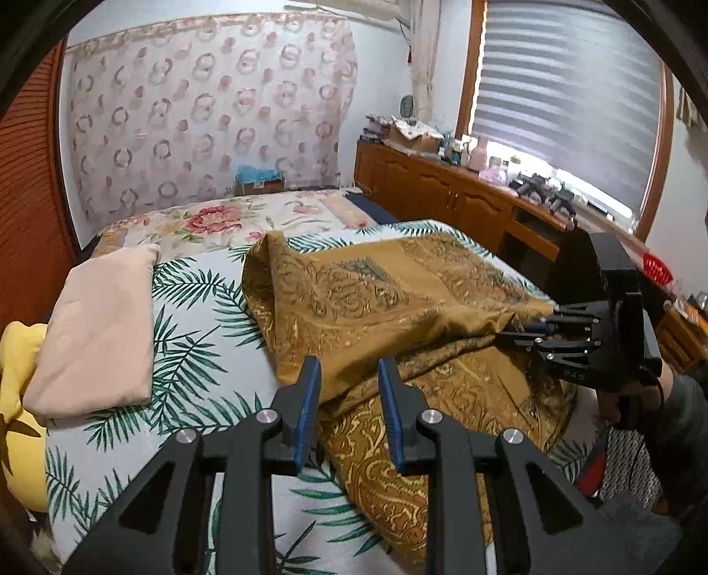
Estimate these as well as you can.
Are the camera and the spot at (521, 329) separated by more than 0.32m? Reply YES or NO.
NO
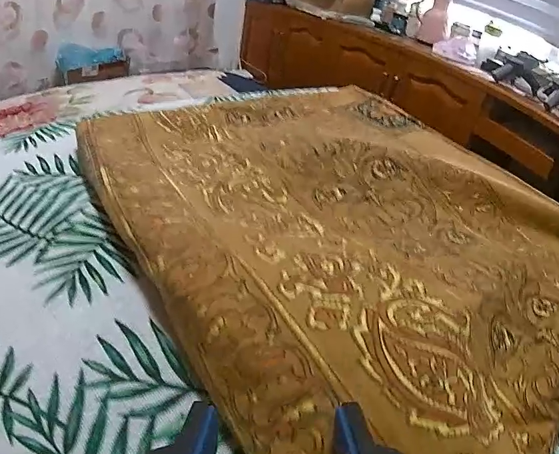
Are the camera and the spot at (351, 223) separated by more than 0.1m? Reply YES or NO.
YES
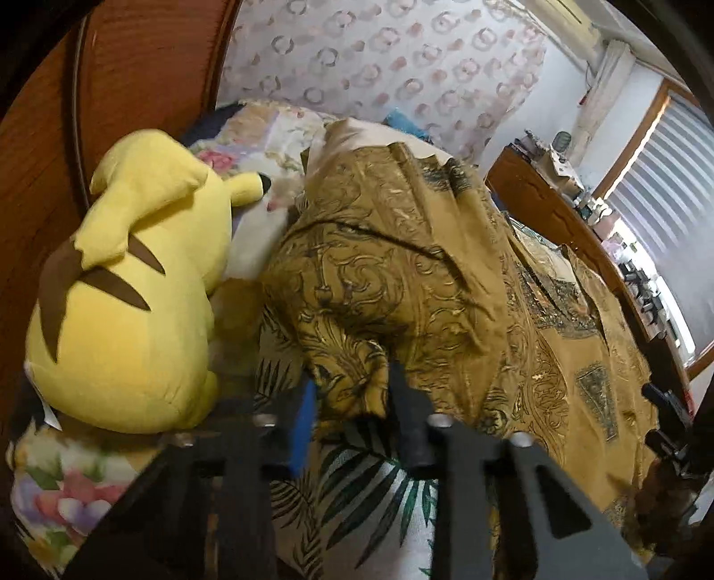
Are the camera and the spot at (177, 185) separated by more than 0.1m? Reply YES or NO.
YES
